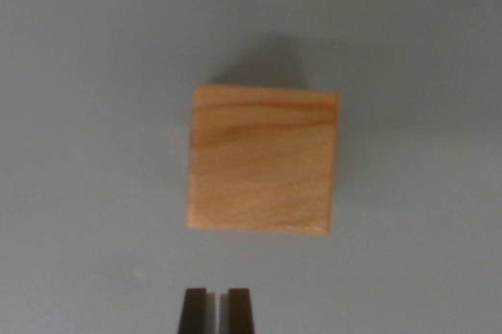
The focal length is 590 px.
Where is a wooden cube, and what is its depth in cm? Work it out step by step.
Pixel: (262, 160)
Edges: (189, 155), (335, 163)
Apparent size = √((335 - 189)² + (163 - 155)²) = 146 px
Actual size ≈ 4.5 cm
Depth = focal length × actual size / apparent size = 590 × 4.5 / 146 = 18.2 cm
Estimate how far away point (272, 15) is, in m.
0.22
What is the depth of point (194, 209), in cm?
17.9
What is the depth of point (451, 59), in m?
0.23
